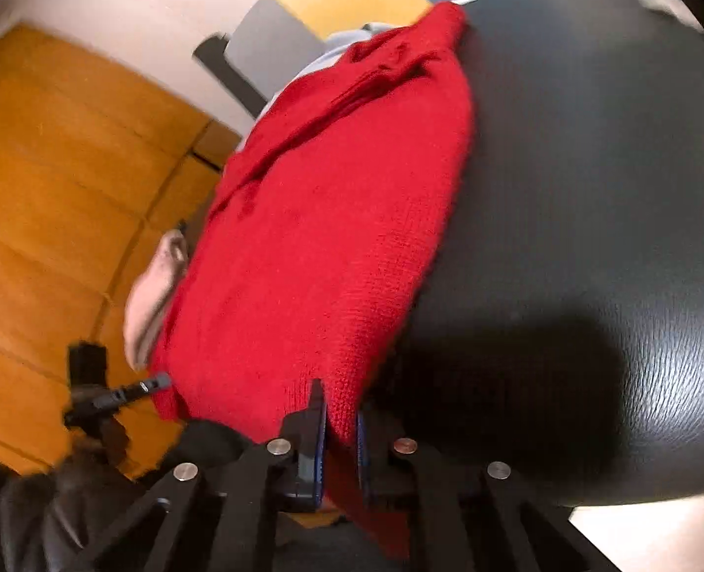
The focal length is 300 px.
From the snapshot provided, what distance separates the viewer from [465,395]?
0.108 m

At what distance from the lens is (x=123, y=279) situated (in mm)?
984

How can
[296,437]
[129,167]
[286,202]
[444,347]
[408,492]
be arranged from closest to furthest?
[408,492] < [296,437] < [444,347] < [286,202] < [129,167]

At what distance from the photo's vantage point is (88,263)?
87.3cm

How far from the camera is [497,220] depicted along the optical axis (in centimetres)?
13.4

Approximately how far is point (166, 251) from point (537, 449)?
0.651 metres

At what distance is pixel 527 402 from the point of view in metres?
0.090

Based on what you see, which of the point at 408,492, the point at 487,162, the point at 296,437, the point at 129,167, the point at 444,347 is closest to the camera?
the point at 408,492

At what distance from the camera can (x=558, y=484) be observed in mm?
70

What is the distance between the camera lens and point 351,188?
0.613 ft

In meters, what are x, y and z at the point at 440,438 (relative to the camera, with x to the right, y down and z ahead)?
(0.036, 0.059, 0.106)

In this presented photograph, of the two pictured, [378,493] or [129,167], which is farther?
[129,167]

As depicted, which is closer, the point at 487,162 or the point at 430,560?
the point at 430,560

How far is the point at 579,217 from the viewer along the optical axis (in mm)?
104

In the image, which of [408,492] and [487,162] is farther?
[487,162]

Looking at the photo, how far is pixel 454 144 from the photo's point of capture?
6.02 inches

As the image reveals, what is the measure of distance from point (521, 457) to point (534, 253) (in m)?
0.082

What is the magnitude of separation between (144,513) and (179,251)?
60.4 cm

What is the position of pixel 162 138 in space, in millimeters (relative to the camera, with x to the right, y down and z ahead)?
(-927, -762, 1177)

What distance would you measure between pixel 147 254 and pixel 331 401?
4.303 ft

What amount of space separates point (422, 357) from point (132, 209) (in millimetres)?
1390

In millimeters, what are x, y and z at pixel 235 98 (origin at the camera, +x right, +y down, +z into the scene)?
(-517, -871, 1129)

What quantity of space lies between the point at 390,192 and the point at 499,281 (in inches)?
2.96
